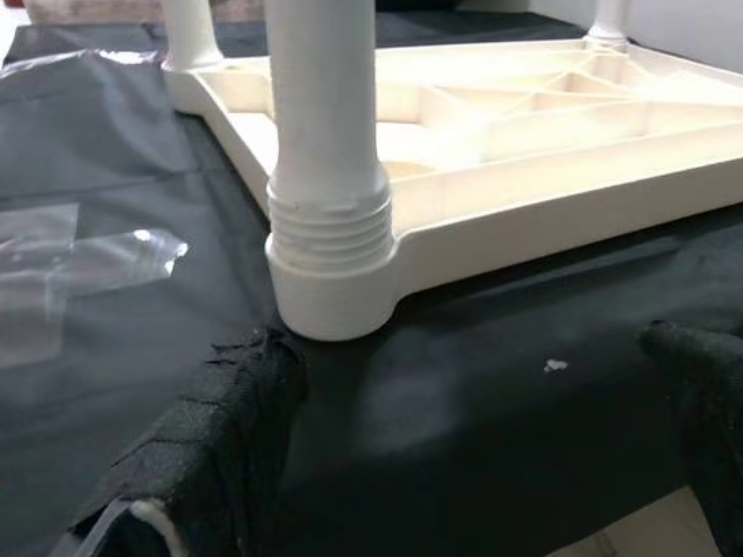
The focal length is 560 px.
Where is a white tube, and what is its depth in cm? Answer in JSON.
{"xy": [195, 49], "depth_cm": 45.2}
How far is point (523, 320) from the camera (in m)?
0.26
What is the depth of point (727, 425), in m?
0.08
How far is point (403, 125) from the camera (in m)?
0.45
